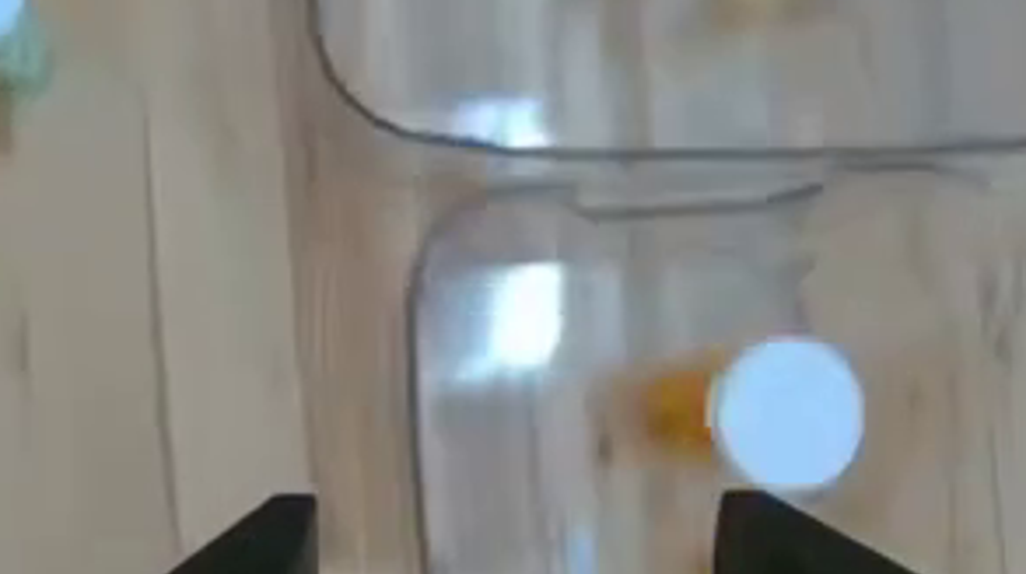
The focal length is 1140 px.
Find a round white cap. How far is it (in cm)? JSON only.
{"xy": [782, 397], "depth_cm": 32.6}
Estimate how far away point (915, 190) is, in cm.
41.7
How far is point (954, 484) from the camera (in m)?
0.414
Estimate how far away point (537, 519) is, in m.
0.393
